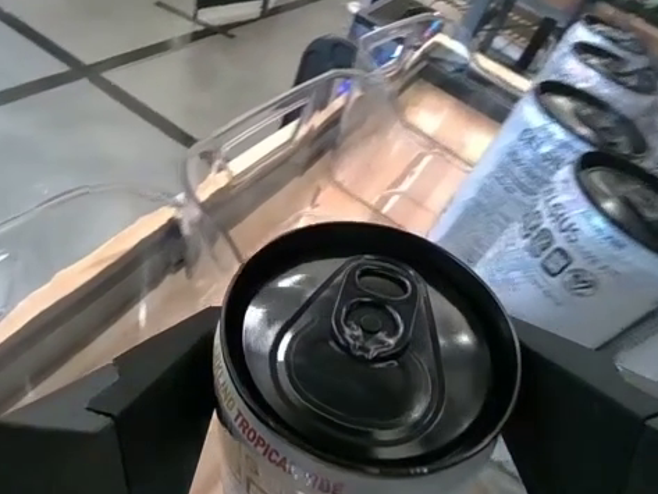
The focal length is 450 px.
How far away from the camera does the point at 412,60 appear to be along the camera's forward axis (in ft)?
1.680

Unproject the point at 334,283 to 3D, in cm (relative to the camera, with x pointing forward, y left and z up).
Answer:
(8.4, -0.1, -0.7)

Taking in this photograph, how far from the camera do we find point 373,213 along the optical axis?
0.362 meters

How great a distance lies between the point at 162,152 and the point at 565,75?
153.5 centimetres

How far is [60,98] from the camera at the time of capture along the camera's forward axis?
1625mm

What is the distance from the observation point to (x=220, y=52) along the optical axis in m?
2.175

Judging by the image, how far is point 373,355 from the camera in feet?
0.240

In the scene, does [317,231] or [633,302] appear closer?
[317,231]

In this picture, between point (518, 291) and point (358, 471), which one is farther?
point (518, 291)

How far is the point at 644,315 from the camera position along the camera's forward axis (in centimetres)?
15.7

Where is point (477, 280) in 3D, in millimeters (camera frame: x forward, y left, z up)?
(91, -30, -7)

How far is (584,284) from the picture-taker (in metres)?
0.152

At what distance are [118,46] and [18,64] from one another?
0.422 metres

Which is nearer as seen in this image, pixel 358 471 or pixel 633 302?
pixel 358 471

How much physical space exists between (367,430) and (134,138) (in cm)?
173.0

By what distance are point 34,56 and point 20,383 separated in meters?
2.027

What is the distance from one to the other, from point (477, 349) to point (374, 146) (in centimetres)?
36.5

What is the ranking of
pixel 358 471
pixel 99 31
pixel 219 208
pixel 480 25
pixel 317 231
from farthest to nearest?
pixel 99 31
pixel 480 25
pixel 219 208
pixel 317 231
pixel 358 471

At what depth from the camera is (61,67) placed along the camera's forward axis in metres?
1.745

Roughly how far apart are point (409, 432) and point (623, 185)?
13.3 centimetres

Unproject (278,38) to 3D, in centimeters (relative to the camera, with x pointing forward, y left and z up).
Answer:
(245.2, 27.5, 113.8)

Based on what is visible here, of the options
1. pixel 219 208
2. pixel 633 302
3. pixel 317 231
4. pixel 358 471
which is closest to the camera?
pixel 358 471

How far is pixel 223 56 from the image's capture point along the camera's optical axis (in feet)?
7.065
